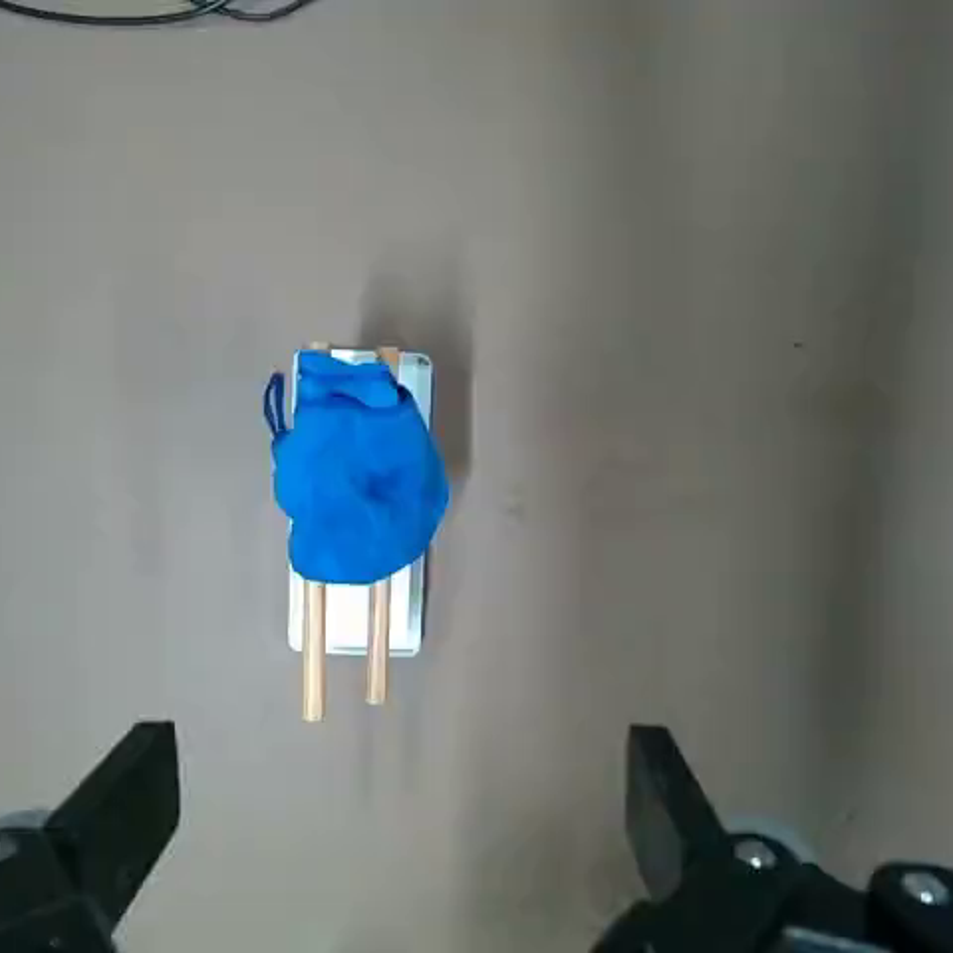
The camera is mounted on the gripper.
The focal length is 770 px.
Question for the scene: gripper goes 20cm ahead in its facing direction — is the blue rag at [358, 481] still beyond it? yes
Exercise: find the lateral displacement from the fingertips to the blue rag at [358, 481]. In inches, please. 2in to the left
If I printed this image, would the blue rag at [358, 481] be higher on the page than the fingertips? yes
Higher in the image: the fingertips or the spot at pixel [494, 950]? the fingertips
